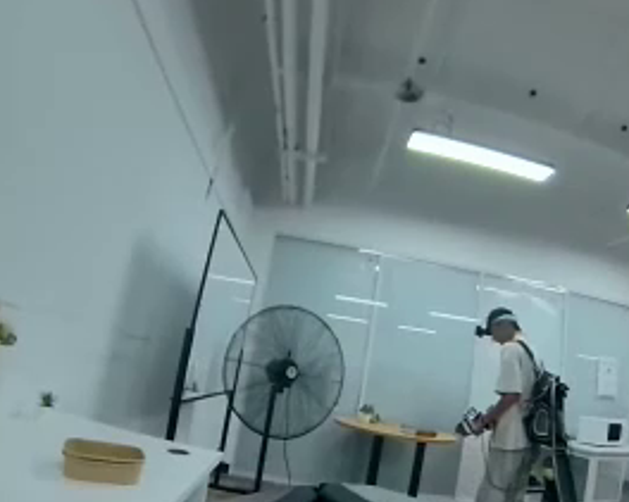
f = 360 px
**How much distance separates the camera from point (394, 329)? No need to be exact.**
It's roughly 347 cm from the lens.

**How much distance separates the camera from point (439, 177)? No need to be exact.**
Approximately 407 cm.

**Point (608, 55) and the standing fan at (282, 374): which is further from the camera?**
Point (608, 55) is deeper.

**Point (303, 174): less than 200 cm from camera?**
Nope

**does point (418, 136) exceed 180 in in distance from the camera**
Nope

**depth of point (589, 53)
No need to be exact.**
Depth: 248 cm.

